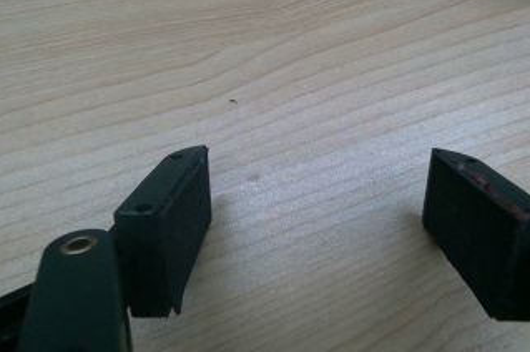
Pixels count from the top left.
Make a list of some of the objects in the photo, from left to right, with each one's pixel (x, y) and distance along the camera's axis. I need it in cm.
black plastic object: [75, 303]; 5.4 cm
black plastic object: [160, 229]; 6.9 cm

